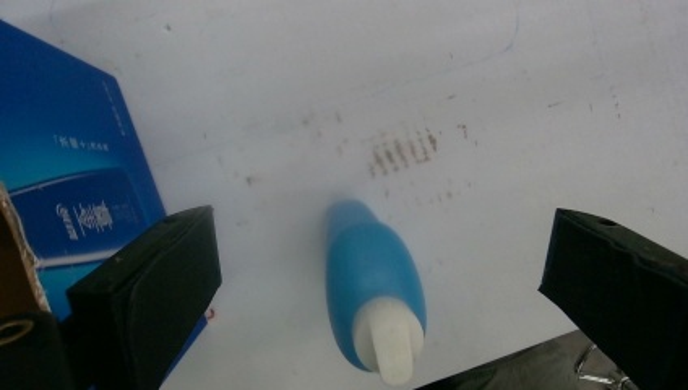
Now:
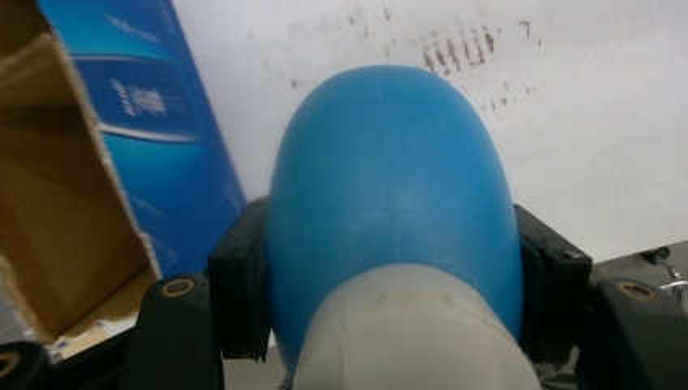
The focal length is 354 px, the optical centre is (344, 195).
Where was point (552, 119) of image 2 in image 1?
[492, 210]
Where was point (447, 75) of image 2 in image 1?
[396, 171]
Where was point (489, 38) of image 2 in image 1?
[432, 139]
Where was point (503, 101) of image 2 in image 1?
[448, 195]
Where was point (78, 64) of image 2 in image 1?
[16, 200]
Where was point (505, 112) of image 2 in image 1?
[450, 205]
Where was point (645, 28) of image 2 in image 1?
[559, 133]
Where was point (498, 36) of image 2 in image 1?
[440, 137]
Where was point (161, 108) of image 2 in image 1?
[108, 221]
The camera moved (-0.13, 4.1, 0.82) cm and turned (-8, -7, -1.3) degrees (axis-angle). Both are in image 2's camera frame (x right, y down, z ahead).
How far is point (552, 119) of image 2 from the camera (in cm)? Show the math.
Match in image 1: (492, 210)
Lens distortion: small
Without the rotation = (492, 210) rotated by (8, 7, 1.3) degrees = (547, 164)
Parallax in y = 164 - 119 = 45 px
Pixels from centre = 164 - 195 = -31 px
Depth = (focal length · move down - pixels from centre · move ahead) / parallax = (354 · 4.1 - (-31) · 0.82) / 45 = (1451.4 - (-25.42)) / 45 = 1476.82 / 45 = 32.8 cm
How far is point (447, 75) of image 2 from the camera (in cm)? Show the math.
Match in image 1: (396, 171)
Lens distortion: small
Without the rotation = (396, 171) rotated by (8, 7, 1.3) degrees = (444, 121)
Parallax in y = 121 - 75 = 46 px
Pixels from centre = 121 - 195 = -74 px
Depth = (focal length · move down - pixels from centre · move ahead) / parallax = (354 · 4.1 - (-74) · 0.82) / 46 = (1451.4 - (-60.68)) / 46 = 1512.08 / 46 = 32.9 cm
